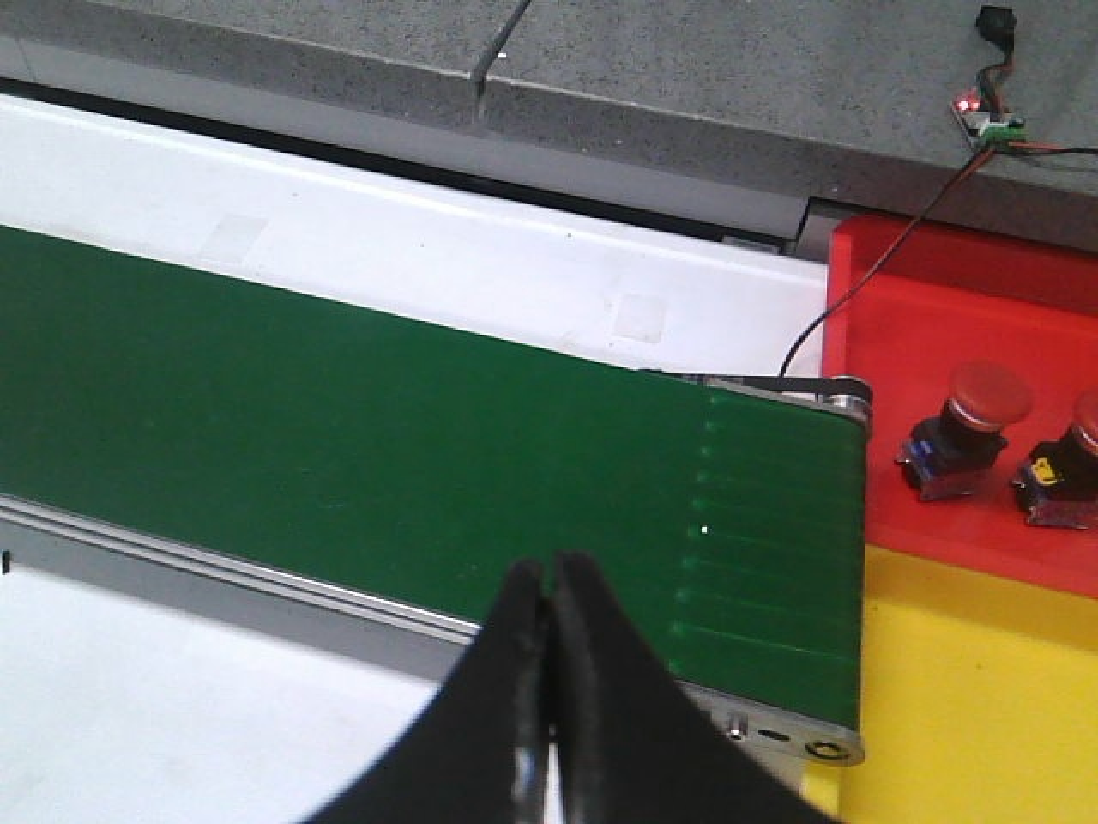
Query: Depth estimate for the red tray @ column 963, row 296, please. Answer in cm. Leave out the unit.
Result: 54.5
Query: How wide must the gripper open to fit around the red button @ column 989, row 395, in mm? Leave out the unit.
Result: 36
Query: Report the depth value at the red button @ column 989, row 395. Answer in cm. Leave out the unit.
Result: 40.1
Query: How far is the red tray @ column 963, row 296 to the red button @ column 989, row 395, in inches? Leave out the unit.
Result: 6.6
